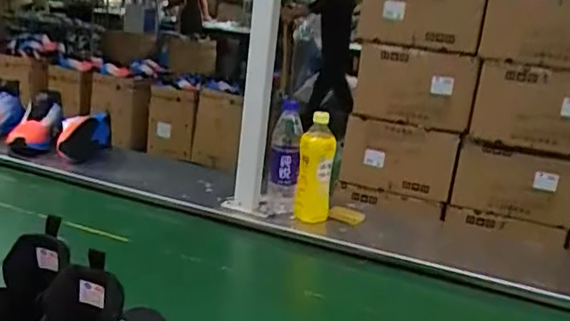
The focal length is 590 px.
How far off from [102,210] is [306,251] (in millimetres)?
409

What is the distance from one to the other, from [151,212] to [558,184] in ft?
6.09

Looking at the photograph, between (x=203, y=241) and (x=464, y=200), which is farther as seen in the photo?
(x=464, y=200)

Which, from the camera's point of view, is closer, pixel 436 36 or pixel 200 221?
pixel 200 221

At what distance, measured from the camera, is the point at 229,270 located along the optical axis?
1.01 m

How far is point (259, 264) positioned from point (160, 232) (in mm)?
201

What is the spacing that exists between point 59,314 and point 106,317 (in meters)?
0.05

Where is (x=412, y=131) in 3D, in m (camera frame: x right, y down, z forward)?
(0.536, -0.122, 2.478)

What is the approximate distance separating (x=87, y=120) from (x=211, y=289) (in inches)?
22.28

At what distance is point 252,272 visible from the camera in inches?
40.50

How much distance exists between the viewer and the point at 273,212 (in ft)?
3.81

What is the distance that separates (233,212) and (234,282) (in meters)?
0.17

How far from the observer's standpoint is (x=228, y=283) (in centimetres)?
101.4

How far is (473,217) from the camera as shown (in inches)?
97.62

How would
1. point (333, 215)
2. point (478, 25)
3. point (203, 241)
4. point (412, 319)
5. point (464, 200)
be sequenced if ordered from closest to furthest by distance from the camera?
point (412, 319) < point (203, 241) < point (333, 215) < point (478, 25) < point (464, 200)

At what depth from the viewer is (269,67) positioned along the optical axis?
1.09 meters

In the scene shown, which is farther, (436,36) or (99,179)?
(436,36)

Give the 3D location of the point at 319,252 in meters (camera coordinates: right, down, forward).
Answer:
(0.064, 0.173, 1.102)

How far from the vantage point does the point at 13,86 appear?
1406 mm

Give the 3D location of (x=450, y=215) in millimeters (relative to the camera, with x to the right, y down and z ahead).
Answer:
(712, 238, 2527)

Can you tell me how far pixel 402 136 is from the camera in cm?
248.8

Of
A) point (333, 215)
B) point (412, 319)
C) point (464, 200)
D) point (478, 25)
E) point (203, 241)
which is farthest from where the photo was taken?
point (464, 200)

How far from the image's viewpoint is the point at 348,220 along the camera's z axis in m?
1.19
